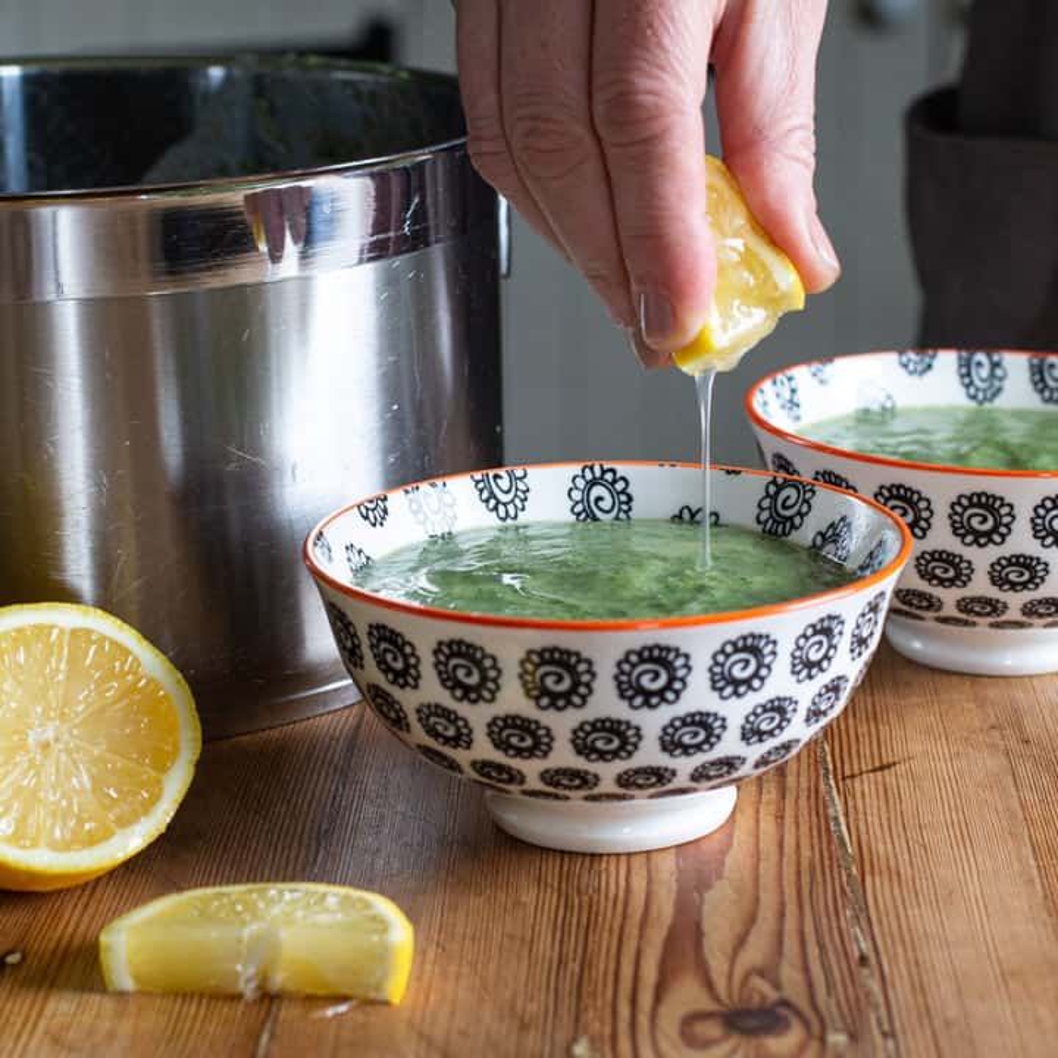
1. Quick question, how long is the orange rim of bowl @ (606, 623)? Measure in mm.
Approximately 134 millimeters.
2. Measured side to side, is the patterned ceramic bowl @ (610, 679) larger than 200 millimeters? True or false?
False.
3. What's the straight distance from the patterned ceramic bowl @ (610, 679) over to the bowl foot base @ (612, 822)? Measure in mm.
Approximately 57 millimeters.
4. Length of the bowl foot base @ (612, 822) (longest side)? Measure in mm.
Approximately 54 millimeters.
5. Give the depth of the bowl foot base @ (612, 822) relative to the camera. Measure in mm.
Approximately 618 millimeters.
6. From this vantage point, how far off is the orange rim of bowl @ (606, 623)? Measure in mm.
Approximately 567 millimeters.
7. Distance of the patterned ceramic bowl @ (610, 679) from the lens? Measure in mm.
Approximately 574 millimeters.
